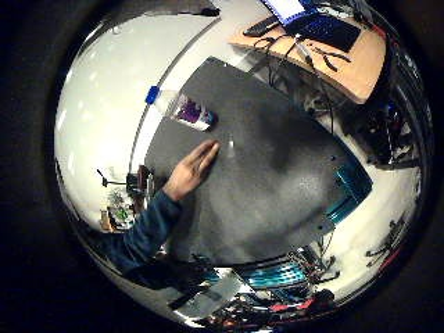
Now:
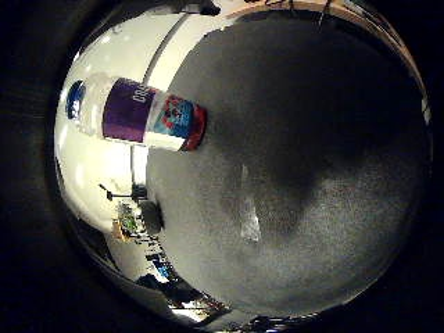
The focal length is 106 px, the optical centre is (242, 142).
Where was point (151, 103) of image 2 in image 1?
[201, 110]
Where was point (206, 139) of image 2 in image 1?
[216, 126]
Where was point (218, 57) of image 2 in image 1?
[222, 89]
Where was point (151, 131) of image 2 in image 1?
[199, 120]
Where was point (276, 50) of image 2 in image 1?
[245, 95]
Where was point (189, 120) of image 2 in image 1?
[211, 118]
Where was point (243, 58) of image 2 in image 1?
[233, 95]
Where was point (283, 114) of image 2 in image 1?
[242, 119]
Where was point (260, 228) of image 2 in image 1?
[233, 152]
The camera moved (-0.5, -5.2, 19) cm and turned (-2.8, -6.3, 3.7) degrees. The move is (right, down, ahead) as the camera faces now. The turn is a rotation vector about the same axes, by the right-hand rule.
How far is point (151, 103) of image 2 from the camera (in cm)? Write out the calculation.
Match in image 1: (201, 110)
Lens distortion: too large to triangulate
Depth by eye ≈ 7.0 cm
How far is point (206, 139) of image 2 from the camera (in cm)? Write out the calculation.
Match in image 1: (216, 126)
Lens distortion: small
With the camera's turn undone = (216, 126) rotated by (2.8, 6.3, -3.7) degrees = (227, 122)
Shift in x = 227 − 206 = 21 px
Pixels from centre = 227 − 242 = -15 px
Depth = (focal length × move right − pixels from centre × move ahead) ÷ shift = (106 × (-0.5) − (-15) × 19) ÷ 21 = (-53 − (-285)) ÷ 21 = 232 ÷ 21 = 11.0 cm
